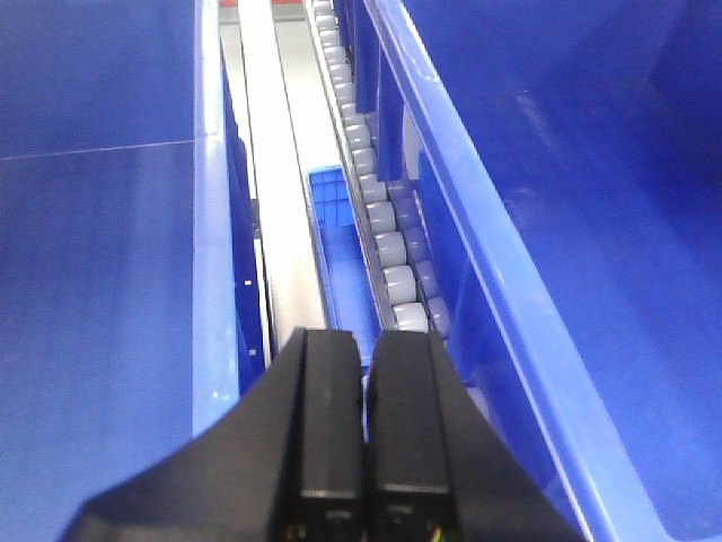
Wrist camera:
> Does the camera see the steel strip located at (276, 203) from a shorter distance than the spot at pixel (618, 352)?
Nope.
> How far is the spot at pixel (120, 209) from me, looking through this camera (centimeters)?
Around 45.9 centimeters.
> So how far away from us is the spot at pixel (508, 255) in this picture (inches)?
Around 8.6 inches.
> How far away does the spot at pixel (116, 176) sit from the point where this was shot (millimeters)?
Around 482 millimeters.
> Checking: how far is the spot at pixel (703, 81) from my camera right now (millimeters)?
Around 510 millimeters.
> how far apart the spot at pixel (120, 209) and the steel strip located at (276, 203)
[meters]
Around 0.133 meters.
